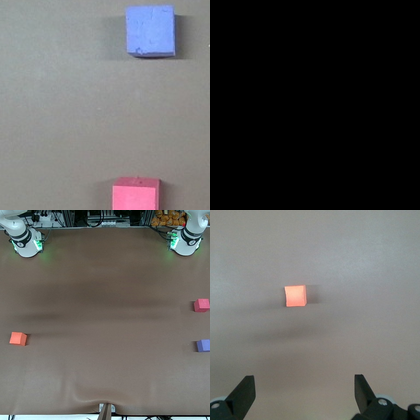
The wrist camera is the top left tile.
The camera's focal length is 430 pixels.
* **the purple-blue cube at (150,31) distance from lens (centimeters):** 56
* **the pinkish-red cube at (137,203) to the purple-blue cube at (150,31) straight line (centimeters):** 23
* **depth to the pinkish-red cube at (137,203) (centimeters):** 57
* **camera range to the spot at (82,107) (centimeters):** 64
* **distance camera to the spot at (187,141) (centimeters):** 61
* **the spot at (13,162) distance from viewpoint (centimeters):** 67
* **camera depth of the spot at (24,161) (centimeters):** 67
